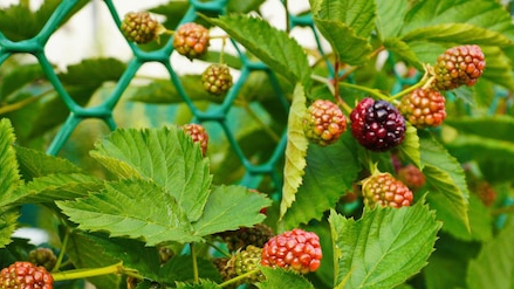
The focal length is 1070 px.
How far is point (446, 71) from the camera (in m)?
0.407
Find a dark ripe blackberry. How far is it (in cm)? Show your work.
Location: (377, 124)
Edge pixels: (354, 109), (402, 140)
Span in the image = √((402 − 354)² + (140 − 109)²) = 57 px
Real span ≈ 2.2 cm
Distance = focal length × real span ÷ span in the image = 1070 × 2.2 ÷ 57 = 41.3 cm
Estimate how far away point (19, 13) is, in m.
0.479
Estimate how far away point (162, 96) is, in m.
0.516
